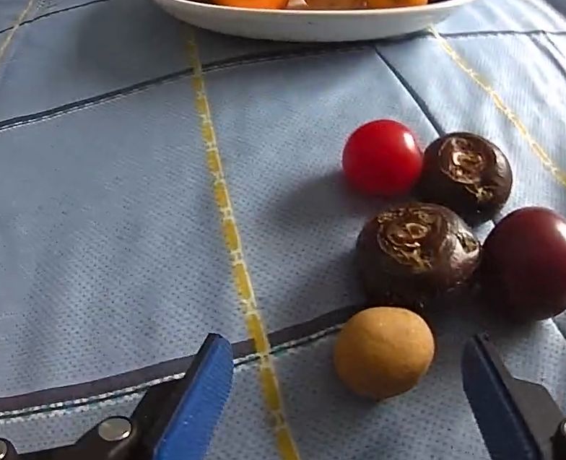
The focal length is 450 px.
Please estimate how far the small tan fruit at x=385, y=352 lies from the white bowl at x=308, y=22. Use inches.
A straight line from the small tan fruit at x=385, y=352 to the white bowl at x=308, y=22 would be 6.8 inches long.

Need to know how much deeper the white bowl at x=308, y=22 is than the dark red plum at x=533, y=262. Use inches.
The depth offset of the white bowl at x=308, y=22 relative to the dark red plum at x=533, y=262 is 3.6 inches.

What's the camera's distance to the small tan fruit at x=385, y=352, in inches?
The z-distance from the camera to the small tan fruit at x=385, y=352 is 4.6 inches.

If you measured straight from point x=66, y=391 to the dark red plum at x=533, y=262 with a ruler, what would you get, in inches?
The straight-line distance between point x=66, y=391 and the dark red plum at x=533, y=262 is 6.2 inches.

From where the camera is, is point x=23, y=113 the more distant one compared to point x=66, y=391? Reply YES or NO.
YES

